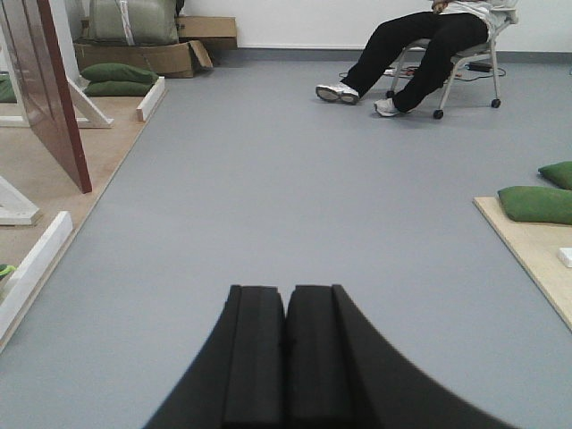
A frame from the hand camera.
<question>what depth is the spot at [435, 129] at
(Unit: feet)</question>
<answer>8.7 feet</answer>
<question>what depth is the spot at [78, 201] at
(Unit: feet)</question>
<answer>6.0 feet</answer>
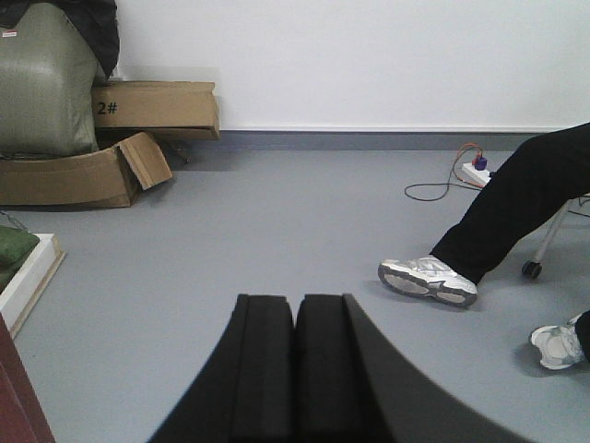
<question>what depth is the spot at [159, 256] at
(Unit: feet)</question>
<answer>5.3 feet</answer>
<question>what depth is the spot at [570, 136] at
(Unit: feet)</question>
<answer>4.2 feet</answer>
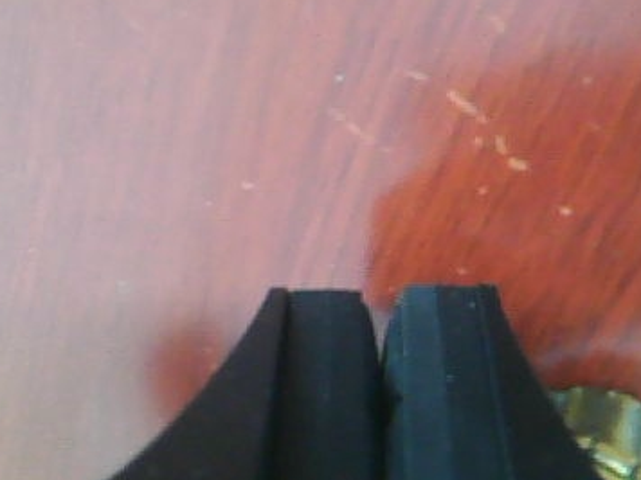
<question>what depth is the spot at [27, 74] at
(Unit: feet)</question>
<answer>0.5 feet</answer>
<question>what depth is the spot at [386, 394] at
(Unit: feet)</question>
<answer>0.3 feet</answer>
